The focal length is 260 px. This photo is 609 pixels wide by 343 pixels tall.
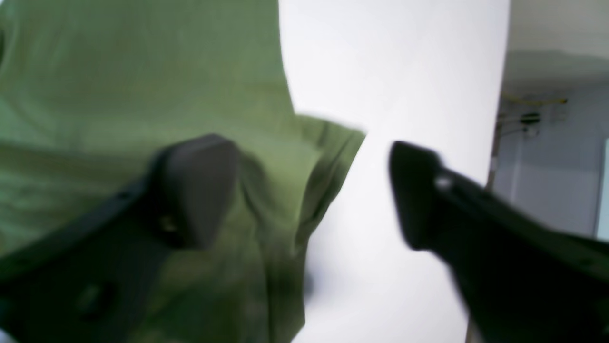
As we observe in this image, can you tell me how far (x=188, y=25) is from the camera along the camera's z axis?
0.583 ft

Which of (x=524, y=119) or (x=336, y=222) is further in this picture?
(x=524, y=119)

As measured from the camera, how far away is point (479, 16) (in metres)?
0.28

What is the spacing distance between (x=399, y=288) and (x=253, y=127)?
0.20m

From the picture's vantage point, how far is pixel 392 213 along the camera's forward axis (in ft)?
0.80

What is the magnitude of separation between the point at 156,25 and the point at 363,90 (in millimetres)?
163

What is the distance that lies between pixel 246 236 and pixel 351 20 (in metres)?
0.20

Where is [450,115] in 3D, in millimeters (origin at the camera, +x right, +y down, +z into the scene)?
(150, -58, 268)

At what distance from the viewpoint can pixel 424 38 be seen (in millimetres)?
253

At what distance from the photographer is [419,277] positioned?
25.7 cm

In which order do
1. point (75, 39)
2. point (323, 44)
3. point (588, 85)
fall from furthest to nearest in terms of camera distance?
1. point (588, 85)
2. point (323, 44)
3. point (75, 39)

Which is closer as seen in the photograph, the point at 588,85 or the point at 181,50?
the point at 181,50

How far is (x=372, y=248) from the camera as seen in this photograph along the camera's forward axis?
23.6cm

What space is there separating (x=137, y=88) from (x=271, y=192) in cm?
11.2

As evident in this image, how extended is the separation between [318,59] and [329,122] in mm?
52

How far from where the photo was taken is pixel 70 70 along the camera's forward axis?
156mm

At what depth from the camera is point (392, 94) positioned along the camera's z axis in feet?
0.79

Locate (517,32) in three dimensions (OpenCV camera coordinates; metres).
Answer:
(0.675, -0.442, 0.817)

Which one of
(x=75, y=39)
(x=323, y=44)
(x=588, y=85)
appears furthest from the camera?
(x=588, y=85)

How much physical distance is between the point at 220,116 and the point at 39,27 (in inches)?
4.42

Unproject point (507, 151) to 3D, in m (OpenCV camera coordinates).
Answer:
(1.010, -0.101, 1.295)

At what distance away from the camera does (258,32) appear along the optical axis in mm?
195

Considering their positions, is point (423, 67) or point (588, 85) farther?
point (588, 85)
